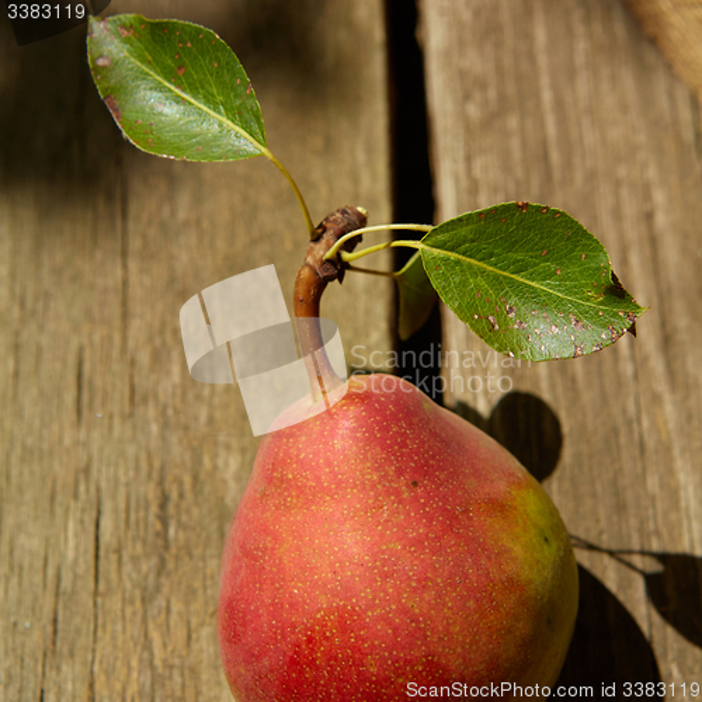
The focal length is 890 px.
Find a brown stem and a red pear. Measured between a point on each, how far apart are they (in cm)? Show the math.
Brown stem: at (315, 289), depth: about 18.9 cm
Red pear: at (392, 560), depth: about 17.1 cm
Gap in the image plane: about 5.5 cm
Depth gap = 18.9 - 17.1 = 1.8 cm
Total distance = sqrt(gap in the image plane^2 + depth gap^2) = sqrt(5.5^2 + 1.8^2) = 5.8 cm
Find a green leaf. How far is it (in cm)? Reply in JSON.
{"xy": [530, 281], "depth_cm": 16.9}
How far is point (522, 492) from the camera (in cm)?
18.6
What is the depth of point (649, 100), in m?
0.263
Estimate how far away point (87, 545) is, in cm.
22.5
